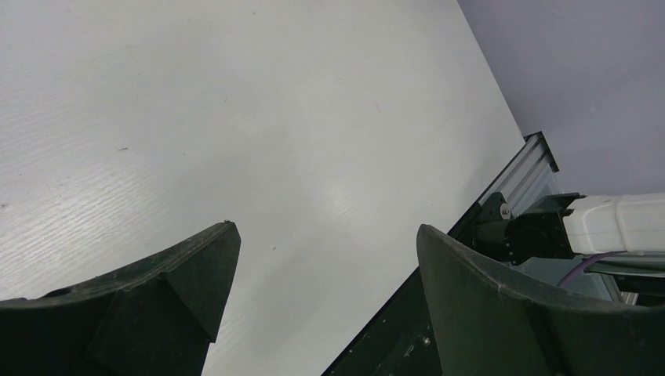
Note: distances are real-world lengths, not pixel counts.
spatial distance the point at x=395, y=269 to the point at x=405, y=325 = 7.4 centimetres
farther target (the point at x=395, y=269, the point at x=204, y=281) = the point at x=395, y=269
depth of the point at x=152, y=236 = 30.5 centimetres
the point at x=501, y=81–the point at x=593, y=212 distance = 38.7 centimetres
